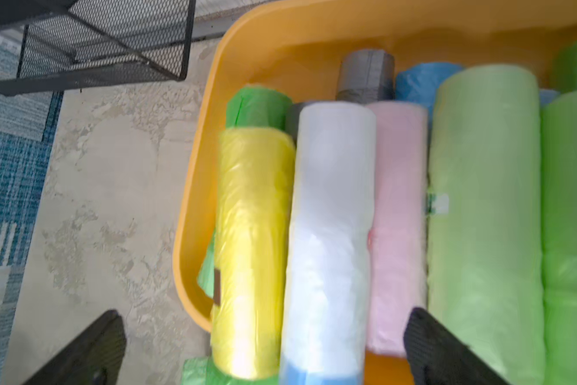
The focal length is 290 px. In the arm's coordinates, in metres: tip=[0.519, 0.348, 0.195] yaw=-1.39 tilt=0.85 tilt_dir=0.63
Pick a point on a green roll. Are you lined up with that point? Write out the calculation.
Green roll: pixel (482, 243)
Where the gripper would land, going straight down: (312, 308)
Error right in the image ≈ 0.076 m
Error up in the image ≈ 0.029 m
Image right, in the arm's axes = (cos(yaw), sin(yaw)) = (cos(-1.39), sin(-1.39)) = (0.180, -0.984)
Image up, in the arm's axes = (-sin(yaw), cos(yaw)) = (0.984, 0.180)
Move = error right × image right + error up × image up = 0.076 × (0.180, -0.984) + 0.029 × (0.984, 0.180) = (0.042, -0.070) m
Target = tip + move = (0.519, 0.348) + (0.042, -0.070) = (0.561, 0.278) m
Distance to move = √(0.042² + (-0.070)²) = 0.082 m
Lined up (within 0.02 m)? 0.082 ≥ 0.02, so no
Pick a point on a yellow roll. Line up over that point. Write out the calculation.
Yellow roll: pixel (257, 151)
Where the gripper would land, going straight down: (312, 308)
Error right in the image ≈ -0.029 m
Error up in the image ≈ 0.077 m
Image right, in the arm's axes = (cos(yaw), sin(yaw)) = (cos(-1.39), sin(-1.39)) = (0.180, -0.984)
Image up, in the arm's axes = (-sin(yaw), cos(yaw)) = (0.984, 0.180)
Move = error right × image right + error up × image up = -0.029 × (0.180, -0.984) + 0.077 × (0.984, 0.180) = (0.071, 0.042) m
Target = tip + move = (0.519, 0.348) + (0.071, 0.042) = (0.590, 0.390) m
Distance to move = √(0.071² + 0.042²) = 0.082 m
Lined up before the move (within 0.02 m)? 0.082 ≥ 0.02, so no
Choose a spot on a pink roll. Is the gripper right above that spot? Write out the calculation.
Pink roll: pixel (399, 226)
Where the gripper would land, going straight down: (312, 308)
Error right in the image ≈ 0.041 m
Error up in the image ≈ 0.037 m
Image right, in the arm's axes = (cos(yaw), sin(yaw)) = (cos(-1.39), sin(-1.39)) = (0.180, -0.984)
Image up, in the arm's axes = (-sin(yaw), cos(yaw)) = (0.984, 0.180)
Move = error right × image right + error up × image up = 0.041 × (0.180, -0.984) + 0.037 × (0.984, 0.180) = (0.044, -0.034) m
Target = tip + move = (0.519, 0.348) + (0.044, -0.034) = (0.563, 0.314) m
Distance to move = √(0.044² + (-0.034)²) = 0.056 m
Lined up (within 0.02 m)? 0.056 ≥ 0.02, so no
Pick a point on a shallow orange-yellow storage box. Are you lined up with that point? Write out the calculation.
Shallow orange-yellow storage box: pixel (506, 11)
Where the gripper would land, going straight down: (312, 308)
Error right in the image ≈ 0.118 m
Error up in the image ≈ 0.167 m
Image right, in the arm's axes = (cos(yaw), sin(yaw)) = (cos(-1.39), sin(-1.39)) = (0.180, -0.984)
Image up, in the arm's axes = (-sin(yaw), cos(yaw)) = (0.984, 0.180)
Move = error right × image right + error up × image up = 0.118 × (0.180, -0.984) + 0.167 × (0.984, 0.180) = (0.186, -0.086) m
Target = tip + move = (0.519, 0.348) + (0.186, -0.086) = (0.705, 0.262) m
Distance to move = √(0.186² + (-0.086)²) = 0.205 m
Lined up (within 0.02 m)? 0.205 ≥ 0.02, so no
